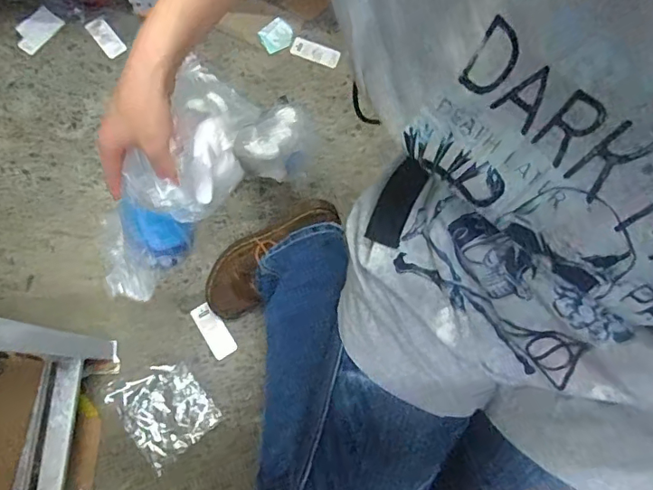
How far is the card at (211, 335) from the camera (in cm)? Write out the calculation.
Edge pixels: (198, 305), (228, 355)
True size ≈ 9.5 cm
Size in pixels = sqrt((228 - 198)^2 + (355 - 305)^2) = 58 px
Focal length ≈ 500 px
Distance = focal length * true size / size in pixels = 500 * 9.5 / 58 = 81.9 cm
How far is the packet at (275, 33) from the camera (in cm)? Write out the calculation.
Edge pixels: (263, 47), (291, 26)
True size ≈ 6.6 cm
Size in pixels = sqrt((291 - 263)^2 + (47 - 26)^2) = 35 px
Distance = focal length * true size / size in pixels = 500 * 6.6 / 35 = 94.3 cm
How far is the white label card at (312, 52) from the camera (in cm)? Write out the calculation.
Edge pixels: (291, 44), (338, 61)
True size ≈ 9.5 cm
Size in pixels = sqrt((338 - 291)^2 + (61 - 44)^2) = 50 px
Distance = focal length * true size / size in pixels = 500 * 9.5 / 50 = 95.0 cm
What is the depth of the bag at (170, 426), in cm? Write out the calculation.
Edge pixels: (113, 381), (172, 462)
True size ≈ 15.7 cm
Size in pixels = sqrt((172 - 113)^2 + (462 - 381)^2) = 100 px
Distance = focal length * true size / size in pixels = 500 * 15.7 / 100 = 78.5 cm
